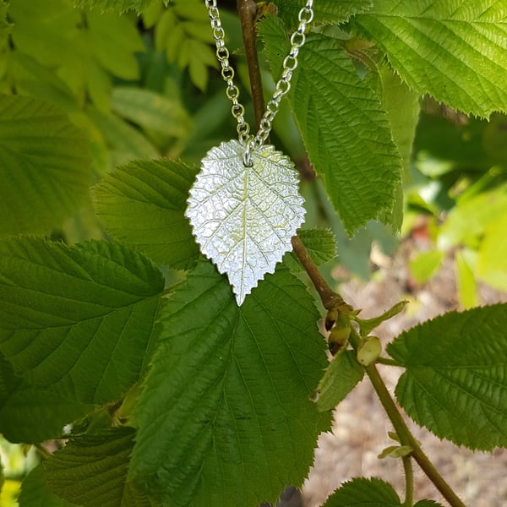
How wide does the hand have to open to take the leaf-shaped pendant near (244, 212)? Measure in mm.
I'd say 26mm.
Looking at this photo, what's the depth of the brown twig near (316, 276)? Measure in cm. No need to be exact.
Approximately 21cm.
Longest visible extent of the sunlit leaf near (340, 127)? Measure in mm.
52mm.
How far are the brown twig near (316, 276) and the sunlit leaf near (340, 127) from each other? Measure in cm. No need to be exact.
It's about 3cm.
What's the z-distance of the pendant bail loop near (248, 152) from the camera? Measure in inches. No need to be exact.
Roughly 8in.
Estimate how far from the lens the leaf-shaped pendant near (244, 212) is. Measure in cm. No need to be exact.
Approximately 20cm.
